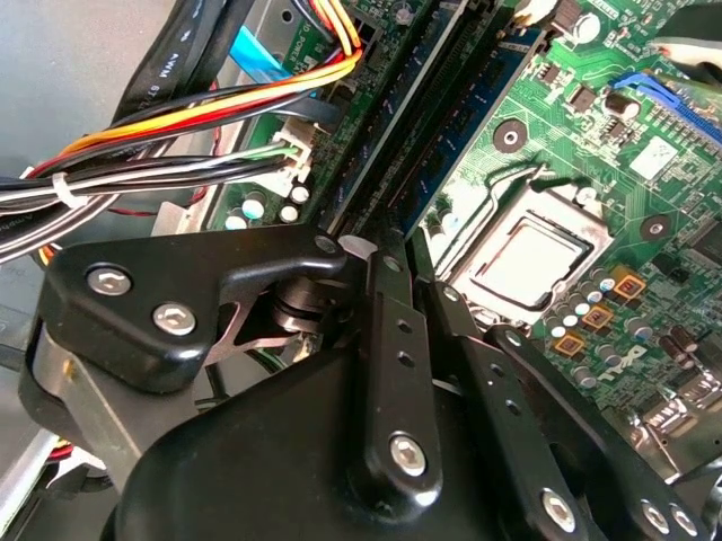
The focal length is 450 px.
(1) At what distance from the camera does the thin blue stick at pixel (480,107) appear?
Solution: ~131 mm
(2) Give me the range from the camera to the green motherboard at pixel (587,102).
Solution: ~149 mm
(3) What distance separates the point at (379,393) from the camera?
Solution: ~75 mm
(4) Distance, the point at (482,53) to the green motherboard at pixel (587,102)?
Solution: ~42 mm
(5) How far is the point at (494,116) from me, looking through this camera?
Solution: ~153 mm
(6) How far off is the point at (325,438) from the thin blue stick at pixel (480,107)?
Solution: ~104 mm
